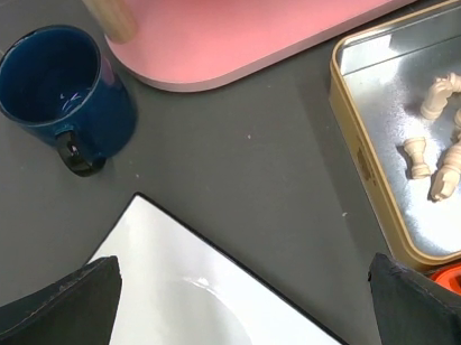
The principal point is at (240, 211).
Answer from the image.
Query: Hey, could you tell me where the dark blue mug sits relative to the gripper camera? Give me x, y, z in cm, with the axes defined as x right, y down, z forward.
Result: (-16.0, -10.9, 38.9)
